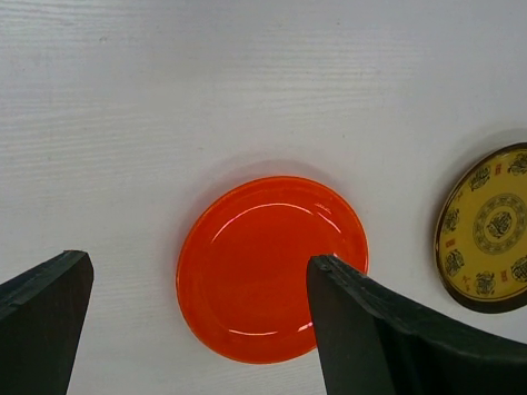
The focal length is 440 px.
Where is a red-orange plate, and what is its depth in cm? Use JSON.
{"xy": [272, 267], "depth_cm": 33.2}
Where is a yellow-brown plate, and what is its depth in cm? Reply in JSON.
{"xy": [507, 225], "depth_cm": 37.2}
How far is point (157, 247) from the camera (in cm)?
31.7
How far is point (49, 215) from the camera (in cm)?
29.6
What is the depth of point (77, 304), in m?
0.136
